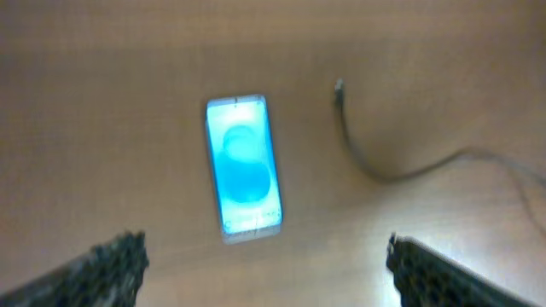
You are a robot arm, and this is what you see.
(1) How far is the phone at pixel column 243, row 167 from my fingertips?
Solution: Measured at the fingertips, my distance to the phone at pixel column 243, row 167 is 9.9 in.
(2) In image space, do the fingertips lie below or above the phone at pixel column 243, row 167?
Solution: In the picture, the fingertips are below the phone at pixel column 243, row 167.
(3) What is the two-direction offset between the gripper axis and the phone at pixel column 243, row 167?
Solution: In the gripper frame, pointing the fingers straight at the phone at pixel column 243, row 167 calls for a shift of 1.5 in left and 3.7 in down.
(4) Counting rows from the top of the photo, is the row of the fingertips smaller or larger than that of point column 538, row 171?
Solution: The row number is larger for the fingertips.
